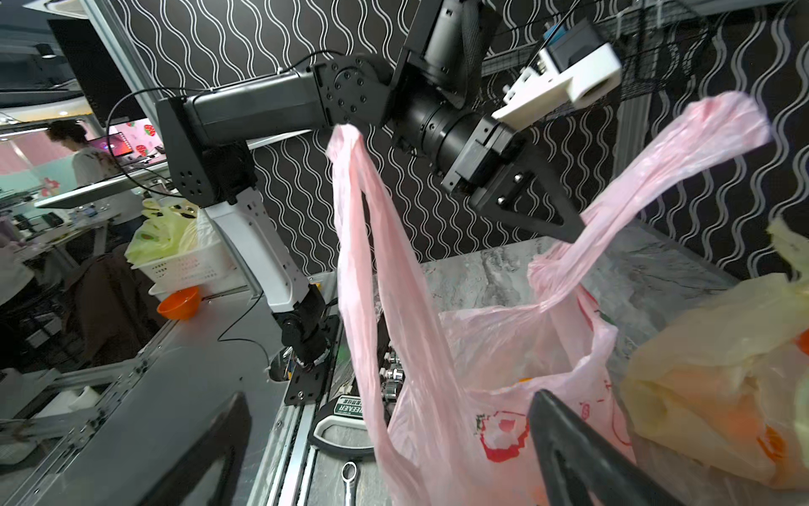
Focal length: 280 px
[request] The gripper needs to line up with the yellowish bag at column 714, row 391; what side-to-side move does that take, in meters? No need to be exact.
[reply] 0.33 m to the right.
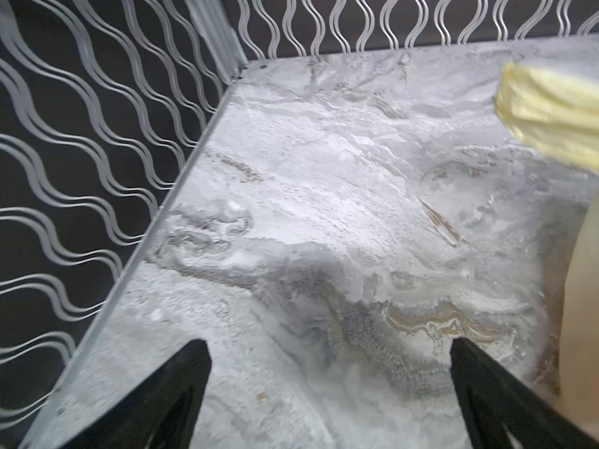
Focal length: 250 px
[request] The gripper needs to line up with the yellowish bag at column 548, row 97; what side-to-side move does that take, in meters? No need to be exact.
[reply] 0.09 m to the right.
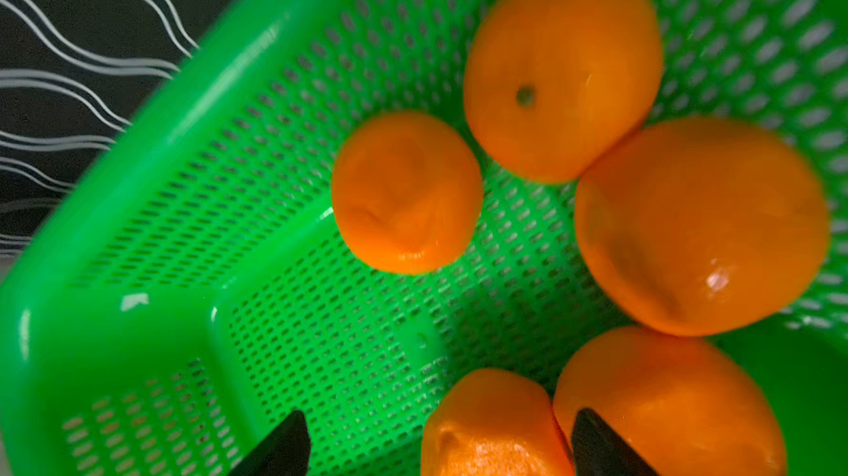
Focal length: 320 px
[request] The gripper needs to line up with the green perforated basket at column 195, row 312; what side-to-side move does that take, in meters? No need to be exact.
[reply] 0.18 m to the left.
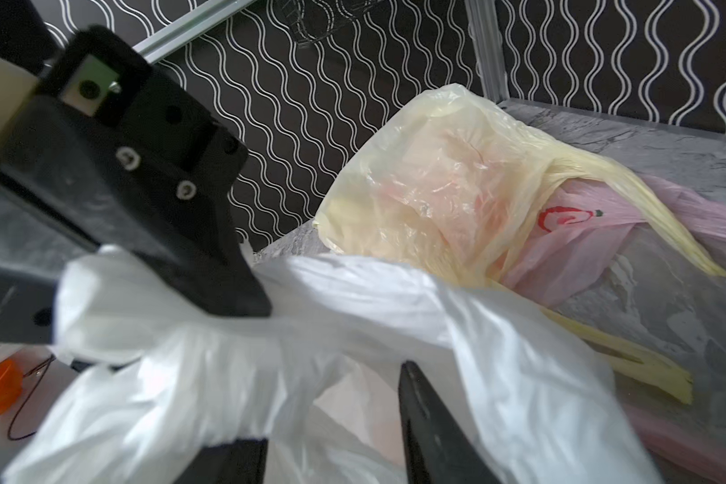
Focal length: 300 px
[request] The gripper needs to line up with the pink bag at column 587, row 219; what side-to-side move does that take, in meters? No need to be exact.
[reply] 0.28 m to the right.
